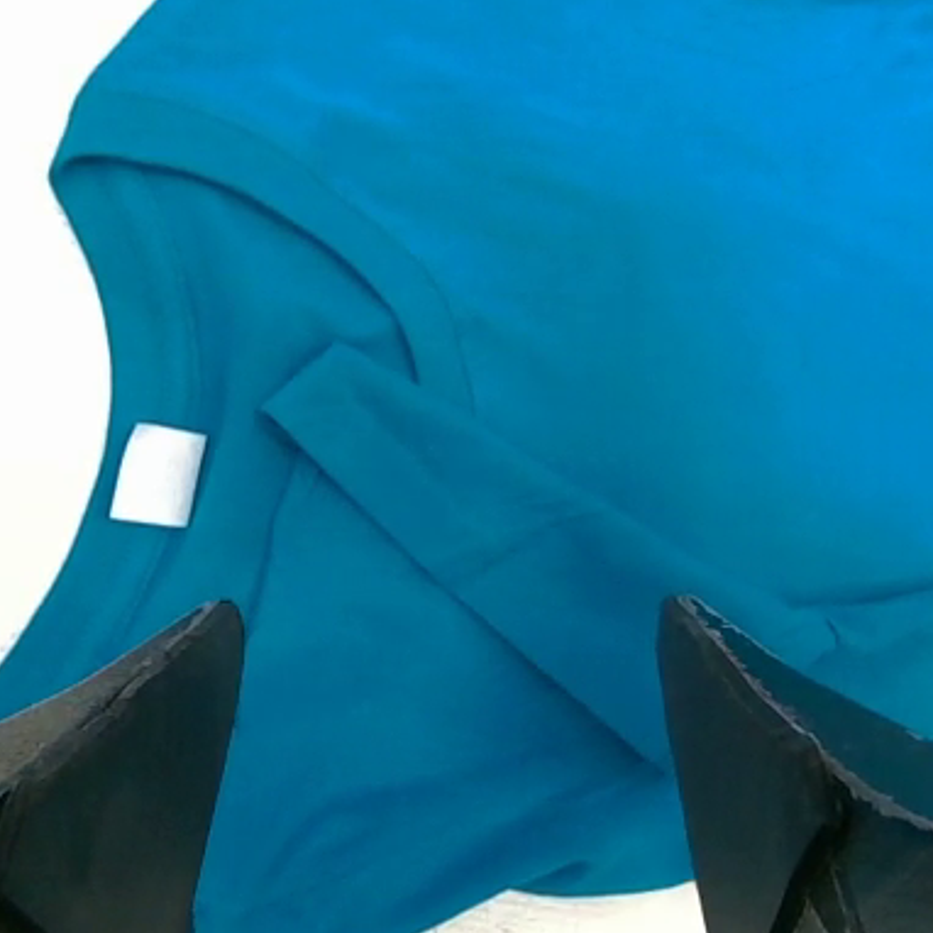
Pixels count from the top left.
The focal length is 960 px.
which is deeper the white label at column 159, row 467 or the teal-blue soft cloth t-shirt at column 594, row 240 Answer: teal-blue soft cloth t-shirt
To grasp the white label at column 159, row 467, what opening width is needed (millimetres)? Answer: 19
